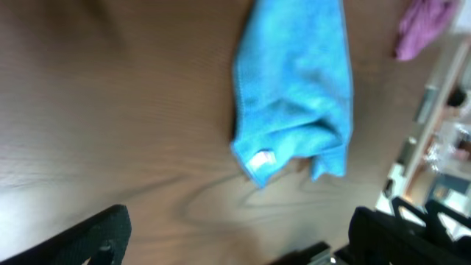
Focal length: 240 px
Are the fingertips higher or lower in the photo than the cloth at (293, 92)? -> lower
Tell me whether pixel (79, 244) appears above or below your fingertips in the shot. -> below
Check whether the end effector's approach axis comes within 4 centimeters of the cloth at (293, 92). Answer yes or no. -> no
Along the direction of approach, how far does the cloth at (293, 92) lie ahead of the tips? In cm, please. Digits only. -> 21.7
